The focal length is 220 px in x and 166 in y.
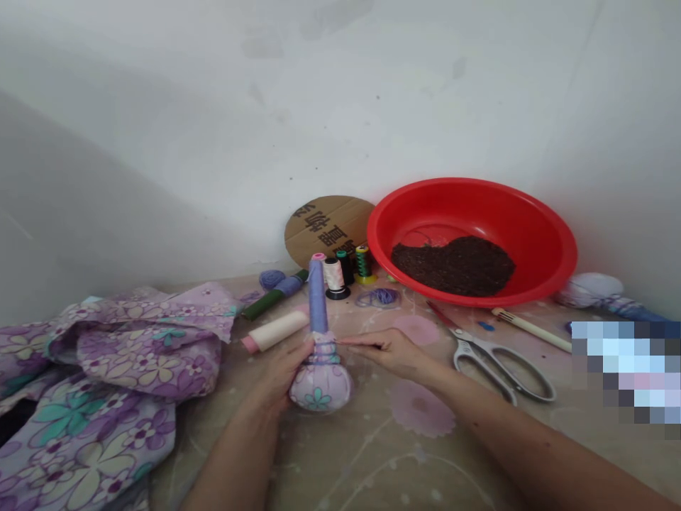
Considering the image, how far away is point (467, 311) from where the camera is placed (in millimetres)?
458

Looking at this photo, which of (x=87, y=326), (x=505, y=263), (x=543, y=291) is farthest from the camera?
(x=505, y=263)

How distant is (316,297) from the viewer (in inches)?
14.38

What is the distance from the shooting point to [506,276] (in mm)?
518

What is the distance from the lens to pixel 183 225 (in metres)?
0.57

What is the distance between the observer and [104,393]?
0.27m

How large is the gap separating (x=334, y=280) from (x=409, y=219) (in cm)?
26.8

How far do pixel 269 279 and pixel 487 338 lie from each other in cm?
47.2

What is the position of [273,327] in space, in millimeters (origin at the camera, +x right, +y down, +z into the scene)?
(-124, 174, 401)

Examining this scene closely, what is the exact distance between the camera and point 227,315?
43.2 centimetres

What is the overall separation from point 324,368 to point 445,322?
263 mm

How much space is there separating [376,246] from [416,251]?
17.3 cm

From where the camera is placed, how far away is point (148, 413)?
26.6 cm

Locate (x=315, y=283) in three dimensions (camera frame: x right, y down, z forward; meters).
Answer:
(-0.044, 0.064, 0.378)

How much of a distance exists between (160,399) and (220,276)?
399mm

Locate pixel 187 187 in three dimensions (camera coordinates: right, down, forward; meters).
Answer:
(-0.397, -0.233, 0.547)

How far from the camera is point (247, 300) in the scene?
0.56 m

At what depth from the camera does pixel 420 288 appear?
0.41 meters

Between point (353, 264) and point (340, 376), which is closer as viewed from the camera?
point (340, 376)

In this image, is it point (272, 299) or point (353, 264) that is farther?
point (353, 264)

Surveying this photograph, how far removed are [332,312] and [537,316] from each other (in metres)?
0.38

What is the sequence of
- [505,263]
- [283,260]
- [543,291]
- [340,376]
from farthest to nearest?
[283,260] → [505,263] → [543,291] → [340,376]
